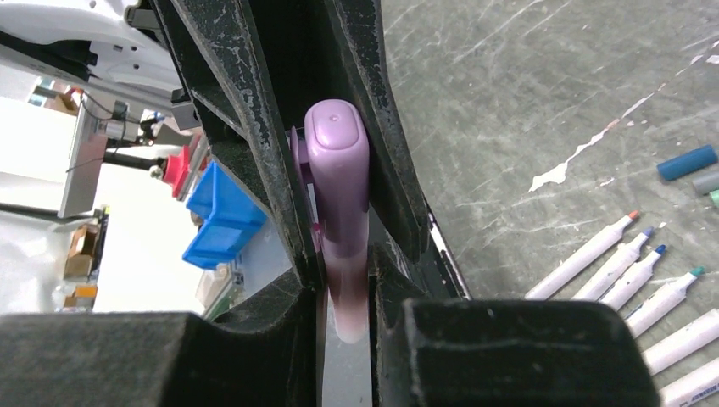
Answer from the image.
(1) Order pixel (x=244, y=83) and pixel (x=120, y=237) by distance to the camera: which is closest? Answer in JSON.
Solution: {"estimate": "pixel (x=244, y=83)"}
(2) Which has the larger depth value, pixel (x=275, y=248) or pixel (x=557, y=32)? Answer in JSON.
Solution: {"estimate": "pixel (x=275, y=248)"}
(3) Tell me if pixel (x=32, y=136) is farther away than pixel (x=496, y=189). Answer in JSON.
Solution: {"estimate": true}
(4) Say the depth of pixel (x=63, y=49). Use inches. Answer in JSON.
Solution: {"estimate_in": 14}
